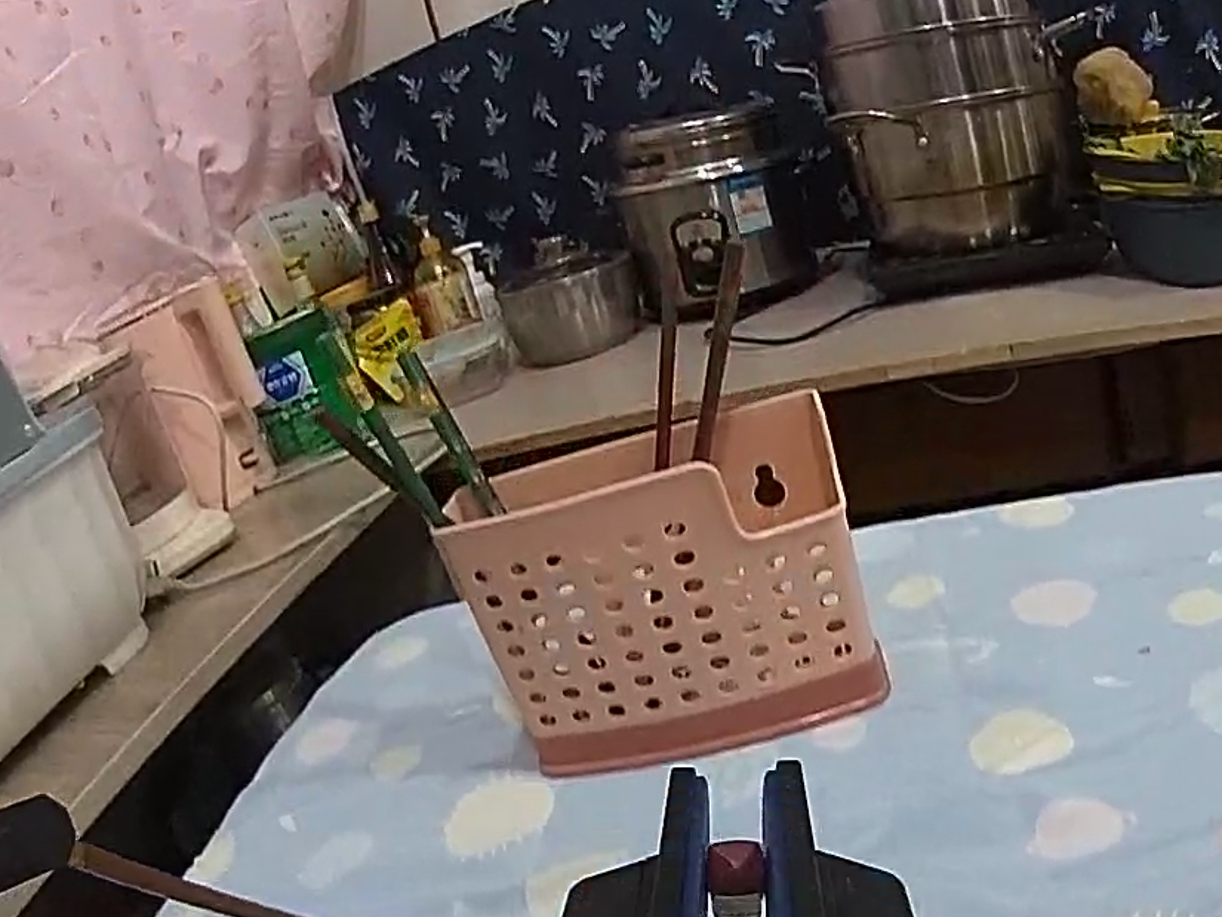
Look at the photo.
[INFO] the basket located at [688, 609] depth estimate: 16 in
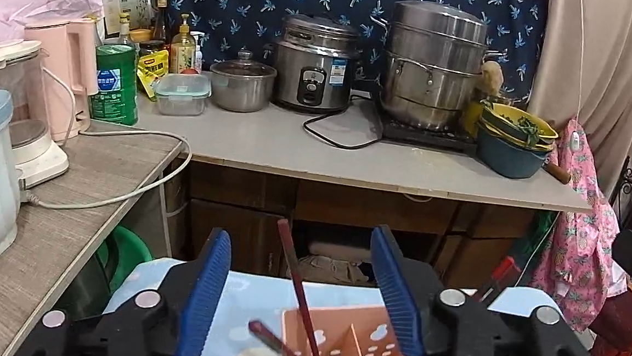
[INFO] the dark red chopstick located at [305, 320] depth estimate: 9 in
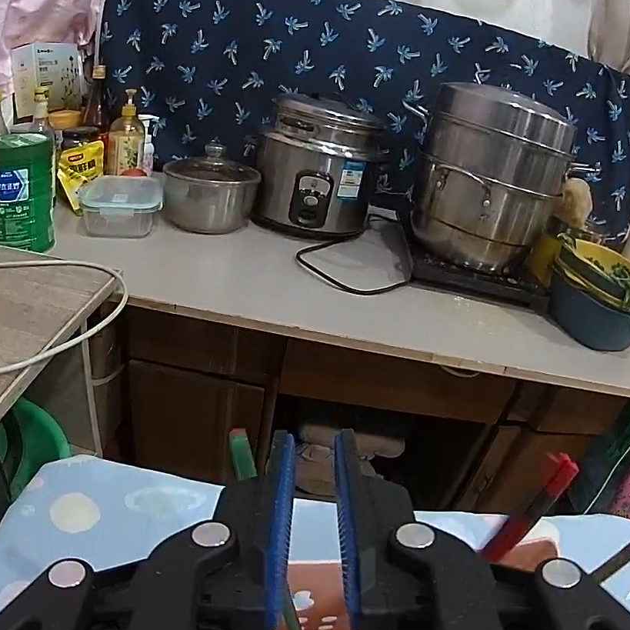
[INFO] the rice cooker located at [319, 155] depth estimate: 33 in
